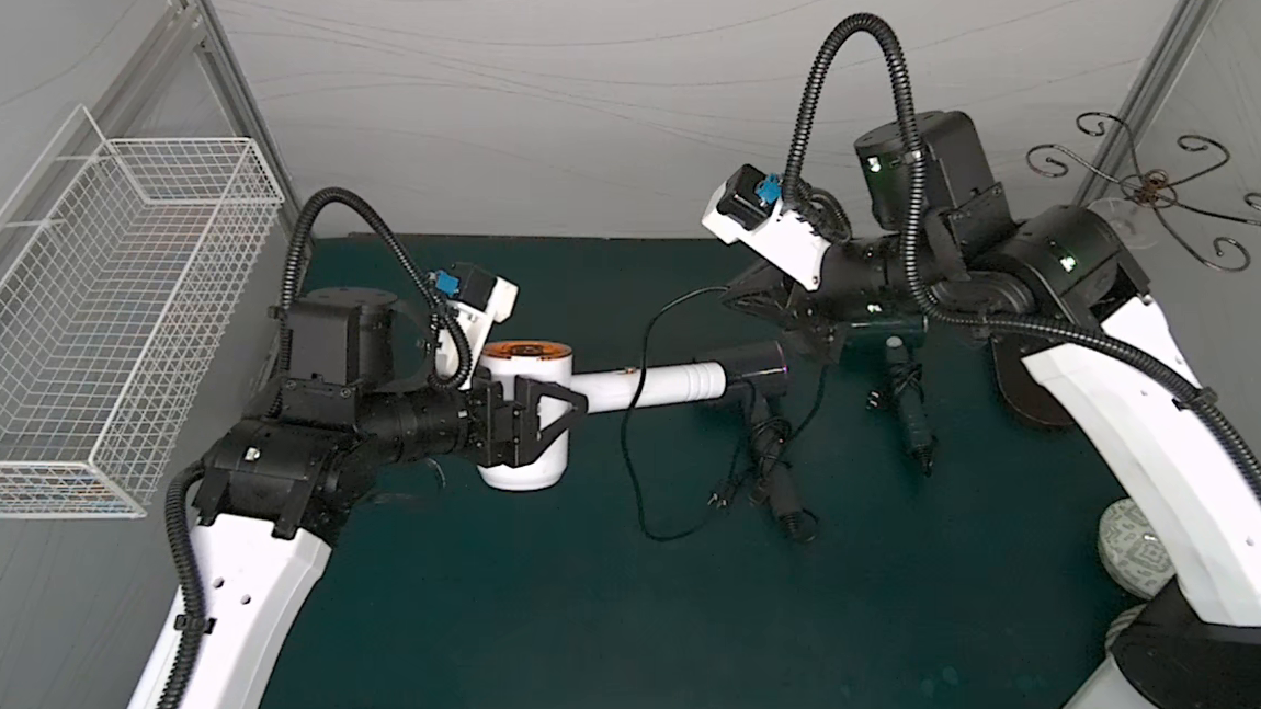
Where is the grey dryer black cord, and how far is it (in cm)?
(716, 498), 95.5 cm
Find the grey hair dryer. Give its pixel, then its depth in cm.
(769, 429), 97.8 cm
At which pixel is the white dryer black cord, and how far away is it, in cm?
(536, 626), 85.1 cm
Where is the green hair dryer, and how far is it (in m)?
(923, 431), 0.992 m
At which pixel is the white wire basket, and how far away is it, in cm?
(61, 364), 70.2 cm
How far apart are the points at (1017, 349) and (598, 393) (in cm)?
34.6
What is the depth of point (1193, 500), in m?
0.427
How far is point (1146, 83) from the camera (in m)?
1.039
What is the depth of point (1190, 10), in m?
0.961
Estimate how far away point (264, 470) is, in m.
0.466
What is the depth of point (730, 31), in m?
1.020
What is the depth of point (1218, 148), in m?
0.891
